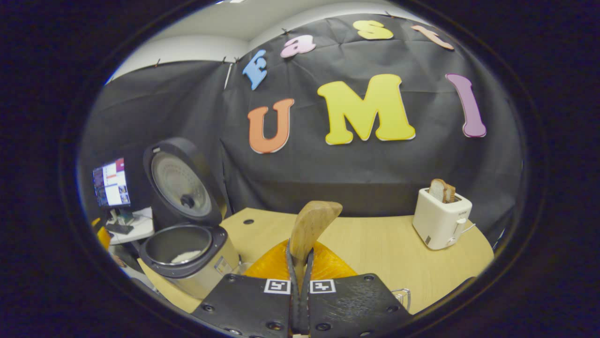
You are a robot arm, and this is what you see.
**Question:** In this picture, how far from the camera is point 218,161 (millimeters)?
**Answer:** ~1002 millimeters.

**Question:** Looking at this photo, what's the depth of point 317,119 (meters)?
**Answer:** ~0.631 meters.

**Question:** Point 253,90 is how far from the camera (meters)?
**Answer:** ~0.813 meters.

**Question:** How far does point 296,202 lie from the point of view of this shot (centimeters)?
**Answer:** ~76.9 centimeters.

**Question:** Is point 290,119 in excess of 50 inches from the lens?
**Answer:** No.

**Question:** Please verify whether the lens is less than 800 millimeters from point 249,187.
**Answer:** No.

